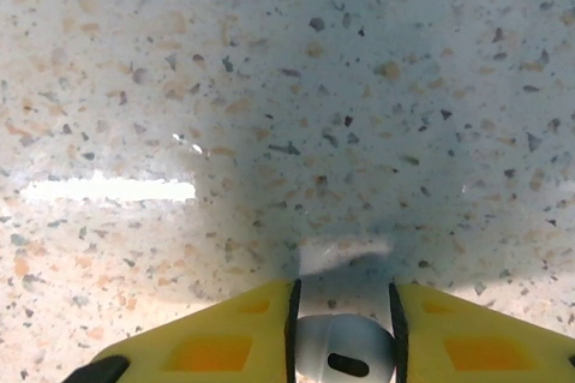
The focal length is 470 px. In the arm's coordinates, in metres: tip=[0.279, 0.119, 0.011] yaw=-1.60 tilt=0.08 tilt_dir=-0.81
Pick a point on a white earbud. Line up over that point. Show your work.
White earbud: pixel (340, 366)
Going straight down, the gripper lands at: (346, 306)
Gap right in the image ≈ -0.002 m
Gap up in the image ≈ -0.003 m
Image right, in the arm's axes = (cos(yaw), sin(yaw)) = (cos(-1.60), sin(-1.60)) = (-0.029, -1.000)
Image up, in the arm's axes = (-sin(yaw), cos(yaw)) = (1.000, -0.029)
Move = gap right · image right + gap up · image up = -0.002 · (-0.029, -1.000) + (-0.003) · (1.000, -0.029) = (-0.003, 0.002) m
Goal = tip + move = (0.279, 0.119) + (-0.003, 0.002) = (0.276, 0.121) m
Distance to move = √((-0.003)² + 0.002²) = 0.004 m
Lined up already (within 0.02 m)? 0.004 < 0.02, so yes
